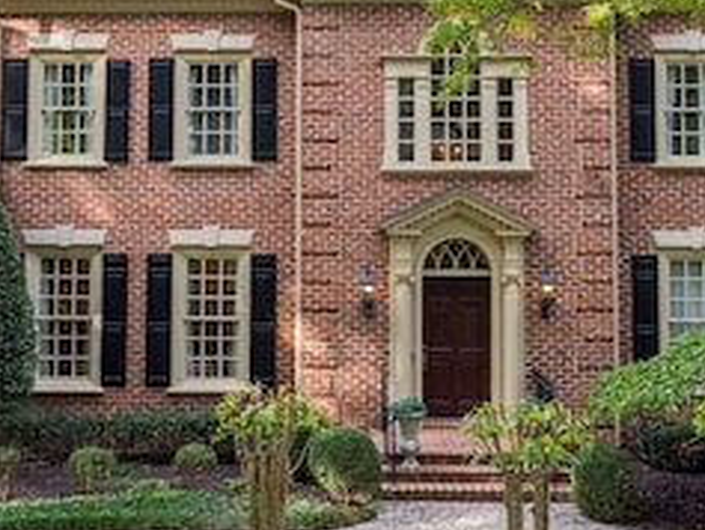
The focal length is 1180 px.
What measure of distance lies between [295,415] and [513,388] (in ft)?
25.1

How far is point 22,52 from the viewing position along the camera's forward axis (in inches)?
690

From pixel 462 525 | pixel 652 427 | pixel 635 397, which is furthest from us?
pixel 652 427

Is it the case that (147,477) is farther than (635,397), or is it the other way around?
(147,477)

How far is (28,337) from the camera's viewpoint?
52.3 ft

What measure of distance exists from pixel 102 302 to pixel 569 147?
23.5ft

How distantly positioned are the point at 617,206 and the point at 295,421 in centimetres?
878

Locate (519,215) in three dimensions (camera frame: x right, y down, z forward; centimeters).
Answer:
(236, -71, 1674)

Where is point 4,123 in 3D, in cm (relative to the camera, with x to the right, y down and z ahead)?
(-521, -212, 1751)

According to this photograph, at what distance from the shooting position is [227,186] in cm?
1757

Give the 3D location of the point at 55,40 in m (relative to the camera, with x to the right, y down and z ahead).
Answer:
(-4.49, -3.39, 17.50)

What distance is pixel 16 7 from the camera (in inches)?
687

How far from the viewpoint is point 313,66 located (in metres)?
16.8

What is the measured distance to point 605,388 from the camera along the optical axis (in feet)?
37.4

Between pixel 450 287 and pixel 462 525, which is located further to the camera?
pixel 450 287

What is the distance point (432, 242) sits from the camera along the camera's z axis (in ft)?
55.2

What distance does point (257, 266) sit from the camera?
17.6 m

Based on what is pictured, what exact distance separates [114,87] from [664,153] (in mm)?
8246

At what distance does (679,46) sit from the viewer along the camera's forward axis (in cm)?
1718

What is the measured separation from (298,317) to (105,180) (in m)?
3.59

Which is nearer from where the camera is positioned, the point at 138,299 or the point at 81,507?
the point at 81,507

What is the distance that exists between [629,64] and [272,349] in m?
6.74

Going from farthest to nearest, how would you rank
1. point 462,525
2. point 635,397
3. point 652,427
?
1. point 652,427
2. point 462,525
3. point 635,397
